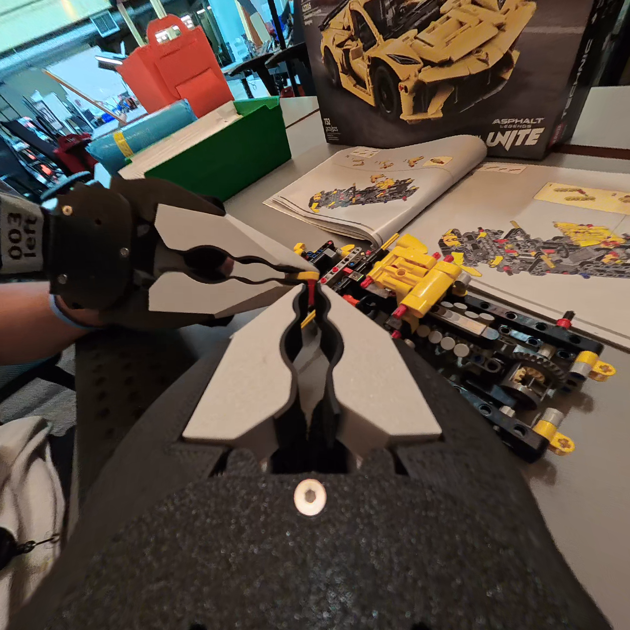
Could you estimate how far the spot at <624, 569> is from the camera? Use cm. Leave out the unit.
11.1
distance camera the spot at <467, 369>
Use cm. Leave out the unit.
16.4
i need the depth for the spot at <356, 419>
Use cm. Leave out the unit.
6.8
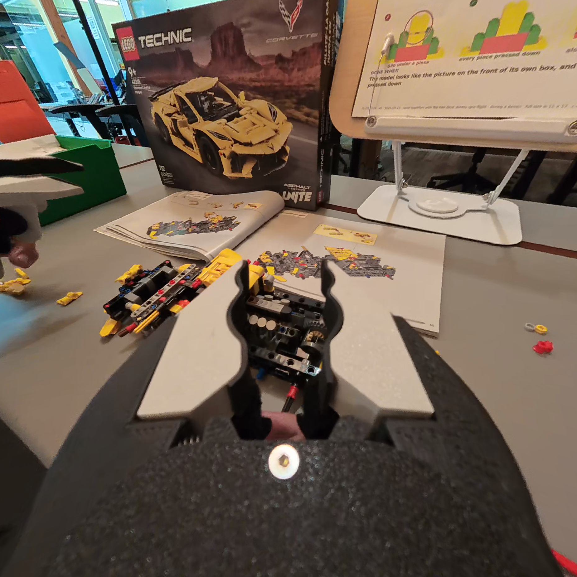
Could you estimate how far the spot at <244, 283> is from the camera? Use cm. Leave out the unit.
12.1
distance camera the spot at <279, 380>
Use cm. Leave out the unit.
20.3
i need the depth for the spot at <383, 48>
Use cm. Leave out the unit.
29.4
